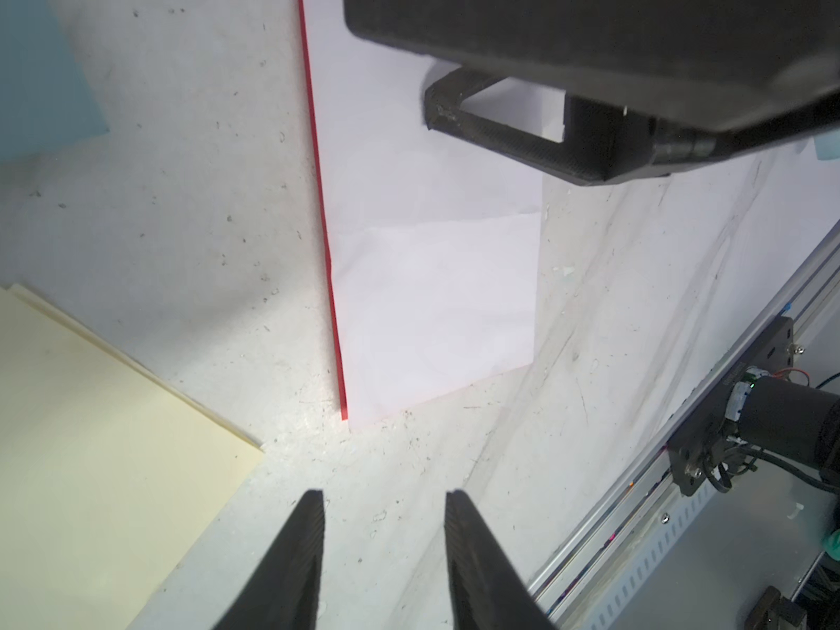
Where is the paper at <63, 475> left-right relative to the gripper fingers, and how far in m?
left 0.118 metres
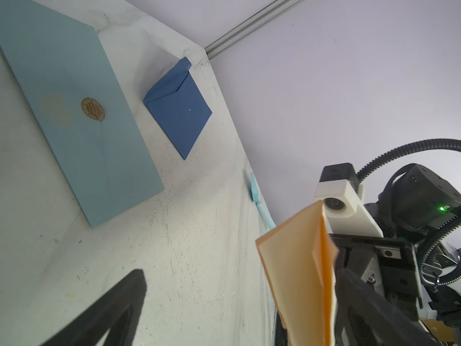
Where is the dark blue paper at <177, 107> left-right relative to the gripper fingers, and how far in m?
left 0.130 metres
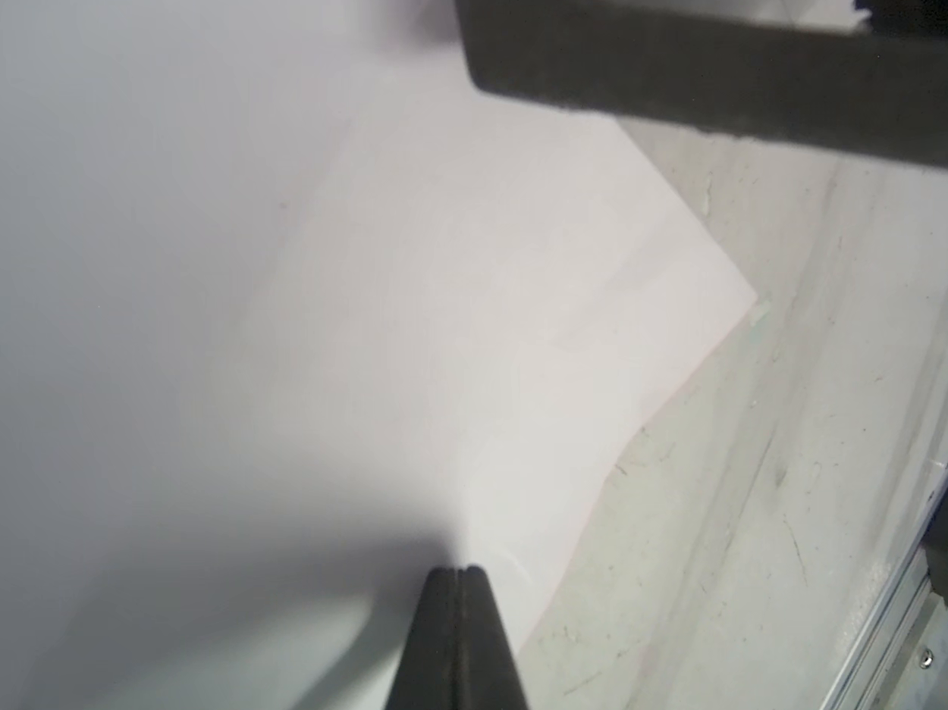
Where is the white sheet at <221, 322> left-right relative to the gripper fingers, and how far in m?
left 0.031 metres
